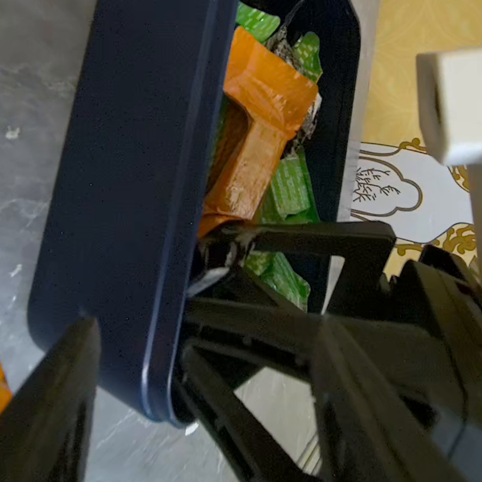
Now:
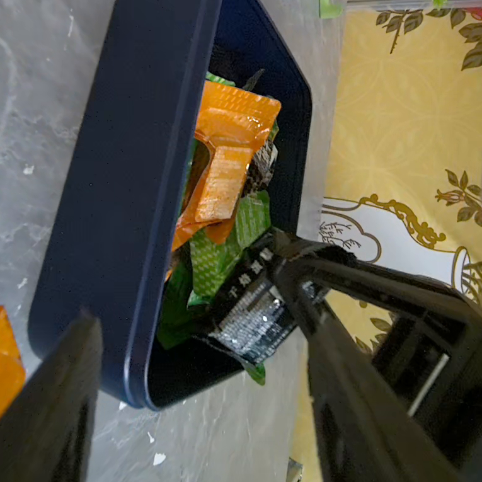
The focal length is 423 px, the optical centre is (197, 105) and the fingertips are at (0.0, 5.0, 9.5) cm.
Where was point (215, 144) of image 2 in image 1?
[248, 113]
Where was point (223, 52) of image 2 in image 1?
out of view
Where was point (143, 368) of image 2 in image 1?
[166, 376]
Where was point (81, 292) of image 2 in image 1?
[88, 279]
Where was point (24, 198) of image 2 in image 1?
[10, 168]
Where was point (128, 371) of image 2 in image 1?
[147, 380]
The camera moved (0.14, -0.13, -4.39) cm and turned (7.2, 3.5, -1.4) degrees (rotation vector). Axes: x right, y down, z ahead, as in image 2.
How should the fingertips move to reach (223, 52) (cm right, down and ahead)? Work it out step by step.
In image 1: out of view, so can't triangulate
Estimated depth ≈ 29.5 cm
Right of the camera ≈ 1.9 cm
Down from the camera ≈ -3.4 cm
From the fingertips = (right, down, depth) − fingertips = (1.9, -3.4, 29.5) − (0.0, 5.0, 9.5) = (1.9, -8.4, 20.0) cm
Would closing now pinch that exact spot? no
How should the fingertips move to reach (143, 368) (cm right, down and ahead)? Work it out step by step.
In image 1: (166, 376)
Lens distortion: small
Without the rotation = (166, 376) rotated by (-7.2, -3.5, 1.4) degrees = (128, 459)
Disparity in y = 459 − 368 = 91 px
Pixels from centre = 459 − 105 = 354 px
Depth = (focal length × move down − pixels from centre × move ahead) ÷ disparity = (423 × (-0.13) − 354 × (-4.39)) ÷ 91 = (-54.99 − (-1554.06)) ÷ 91 = 1499.07 ÷ 91 = 16.5 cm
Right of the camera ≈ -2.1 cm
Down from the camera ≈ 9.7 cm
From the fingertips = (right, down, depth) − fingertips = (-2.1, 9.7, 16.5) − (0.0, 5.0, 9.5) = (-2.1, 4.7, 7.0) cm
Would closing now pinch that exact spot? no
